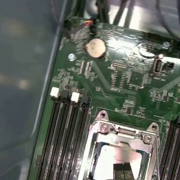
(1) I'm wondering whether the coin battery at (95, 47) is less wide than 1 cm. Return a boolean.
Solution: false
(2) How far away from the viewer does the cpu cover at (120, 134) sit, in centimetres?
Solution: 17.4 cm
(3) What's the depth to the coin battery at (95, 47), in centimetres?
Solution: 17.3 cm
